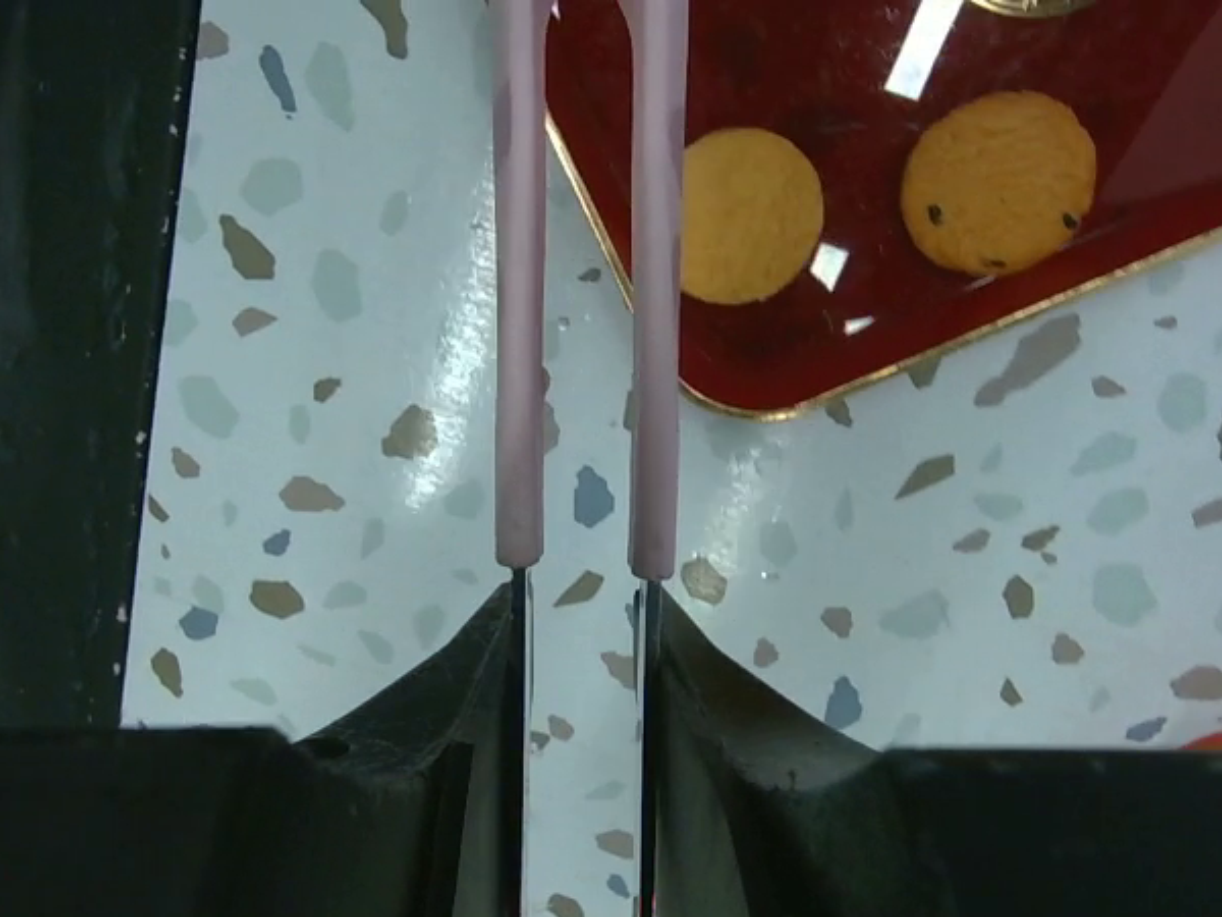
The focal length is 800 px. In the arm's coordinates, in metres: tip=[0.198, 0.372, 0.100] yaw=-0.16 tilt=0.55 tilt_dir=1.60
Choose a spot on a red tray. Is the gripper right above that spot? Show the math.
Red tray: pixel (799, 70)
Where the gripper would land: (620, 462)
Offset right in the picture ≈ 0.043 m
Offset up in the picture ≈ 0.100 m
Picture right, in the arm's axes = (cos(yaw), sin(yaw)) = (cos(-0.16), sin(-0.16)) = (0.987, -0.159)
Picture up, in the arm's axes = (-sin(yaw), cos(yaw)) = (0.159, 0.987)
Move = offset right · picture right + offset up · picture up = 0.043 · (0.987, -0.159) + 0.100 · (0.159, 0.987) = (0.058, 0.092) m
New position = tip + move = (0.198, 0.372) + (0.058, 0.092) = (0.256, 0.464) m
Distance to move = √(0.058² + 0.092²) = 0.109 m
Lined up (within 0.02 m)? 0.109 ≥ 0.02, so no
